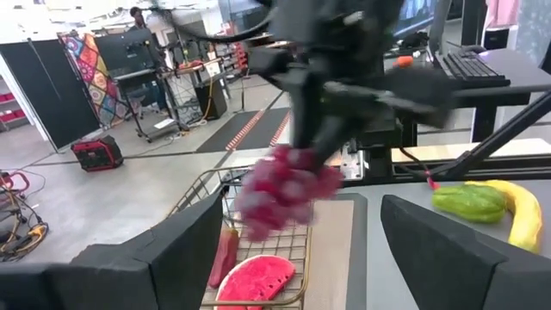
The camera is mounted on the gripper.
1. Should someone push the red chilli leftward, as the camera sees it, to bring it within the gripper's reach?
no
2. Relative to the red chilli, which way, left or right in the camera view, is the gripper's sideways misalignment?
right
